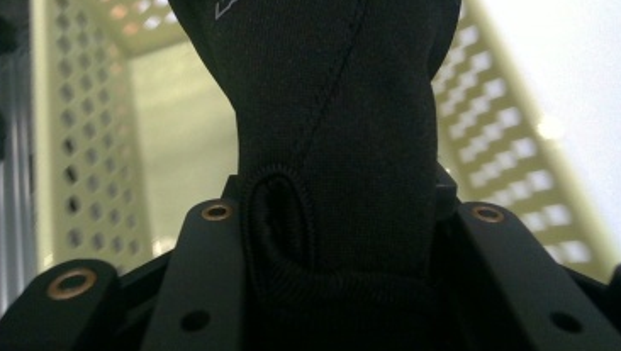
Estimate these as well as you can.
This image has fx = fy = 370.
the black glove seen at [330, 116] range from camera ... 0.07 m.
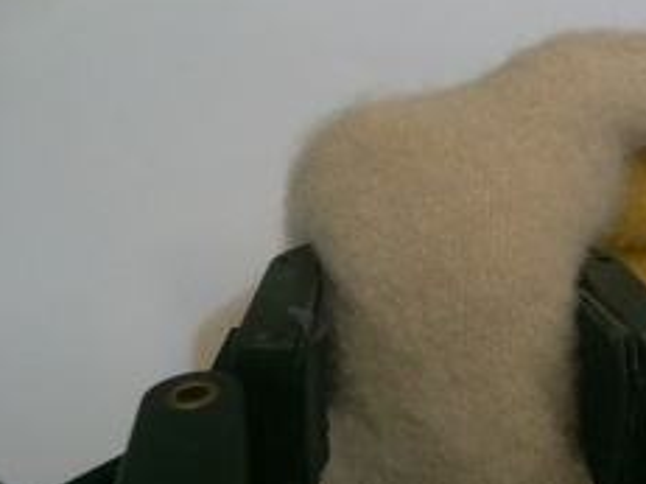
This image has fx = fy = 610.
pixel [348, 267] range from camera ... 0.10 m.
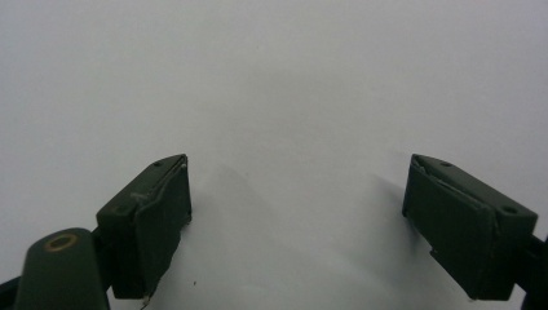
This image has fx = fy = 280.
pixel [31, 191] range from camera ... 0.11 m.
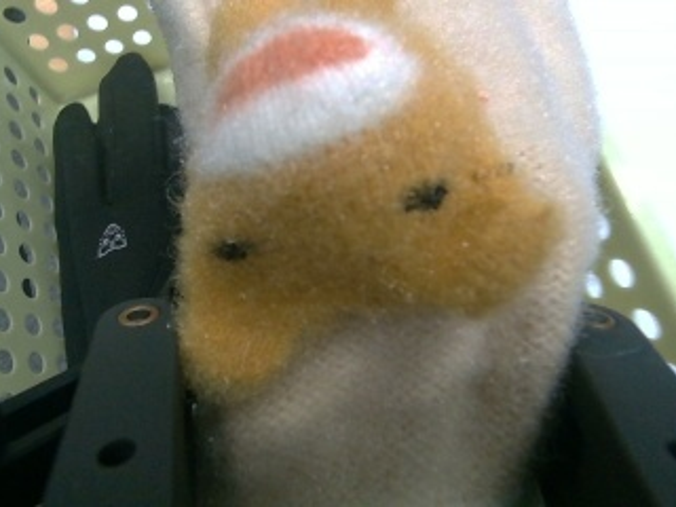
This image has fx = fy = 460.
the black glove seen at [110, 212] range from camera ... 0.19 m.
